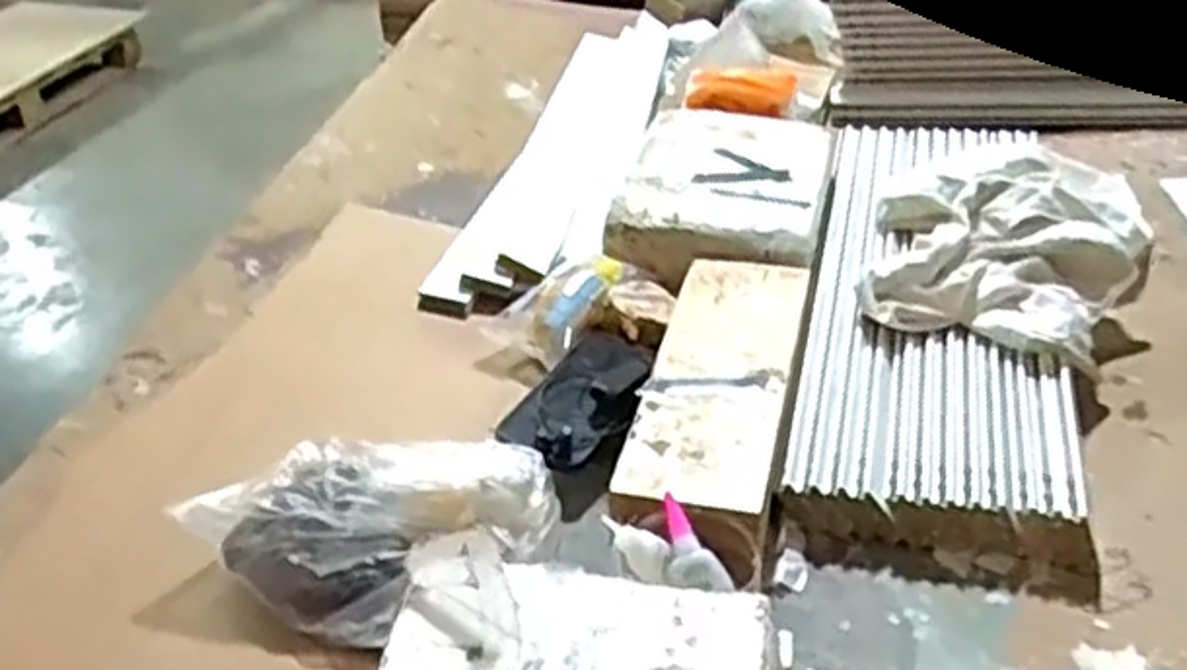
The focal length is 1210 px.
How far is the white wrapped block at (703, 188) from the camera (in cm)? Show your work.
Edges: (610, 204), (824, 204)
Physical span ≈ 22.0 cm
Span in pixels = 824 - 610 = 214 px
Distance from the camera = focal length * physical span / span in pixels = 1210 * 22.0 / 214 = 124.4 cm
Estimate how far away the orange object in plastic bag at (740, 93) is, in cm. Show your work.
Edges: (687, 84), (795, 96)
Physical span ≈ 12.1 cm
Span in pixels = sqrt((795 - 687)^2 + (96 - 84)^2) = 109 px
Distance from the camera = focal length * physical span / span in pixels = 1210 * 12.1 / 109 = 134.3 cm
